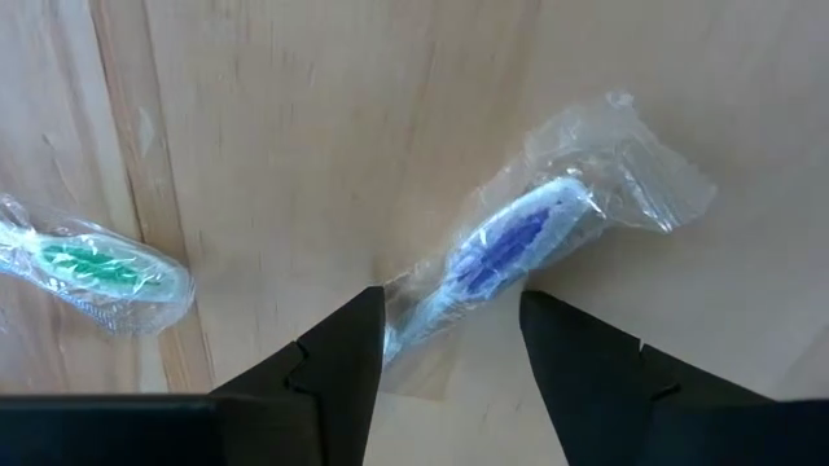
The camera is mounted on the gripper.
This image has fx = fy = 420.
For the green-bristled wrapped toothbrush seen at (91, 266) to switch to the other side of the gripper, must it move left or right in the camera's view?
right
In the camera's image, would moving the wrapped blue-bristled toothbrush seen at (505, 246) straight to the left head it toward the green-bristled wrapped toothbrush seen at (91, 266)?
yes
